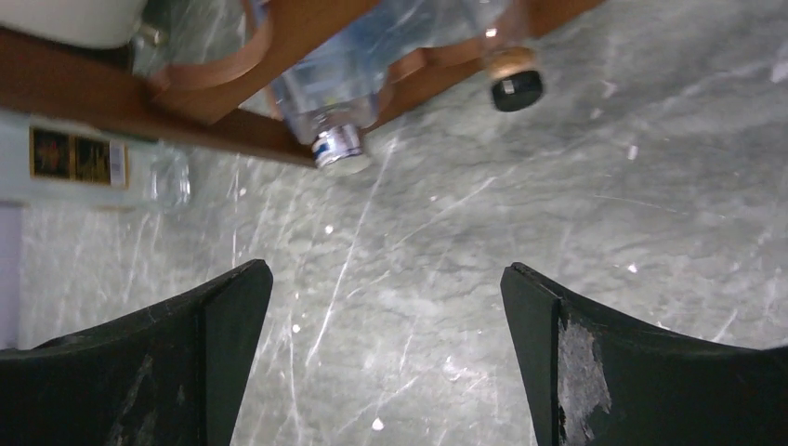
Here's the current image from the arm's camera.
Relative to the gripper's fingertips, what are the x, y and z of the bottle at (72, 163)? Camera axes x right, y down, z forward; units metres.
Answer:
[-0.270, -0.067, 0.185]
